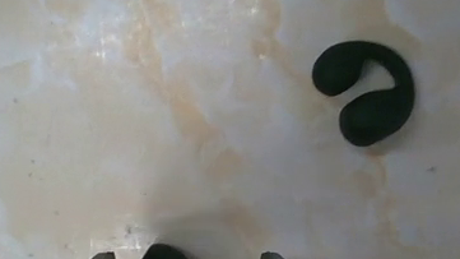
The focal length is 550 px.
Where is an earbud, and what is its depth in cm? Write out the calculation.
Pixel: (376, 114)
Edge pixels: (343, 43), (393, 131)
Size in pixels = √((393 - 343)² + (131 - 43)²) = 101 px
Actual size ≈ 2.5 cm
Distance from the camera = focal length · actual size / size in pixels = 550 · 2.5 / 101 = 13.6 cm
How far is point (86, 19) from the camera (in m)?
0.15
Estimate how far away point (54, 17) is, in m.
0.15
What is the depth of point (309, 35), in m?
0.14
